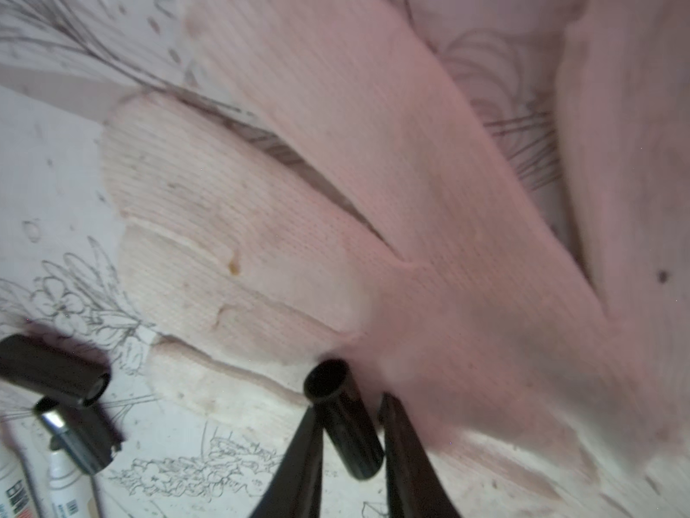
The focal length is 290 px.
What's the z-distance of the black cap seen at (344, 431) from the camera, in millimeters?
83
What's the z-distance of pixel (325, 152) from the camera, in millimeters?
62
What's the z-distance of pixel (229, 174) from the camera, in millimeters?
69
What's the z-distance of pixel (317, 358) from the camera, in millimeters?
87
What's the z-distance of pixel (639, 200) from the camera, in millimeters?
59
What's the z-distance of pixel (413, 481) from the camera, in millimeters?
64
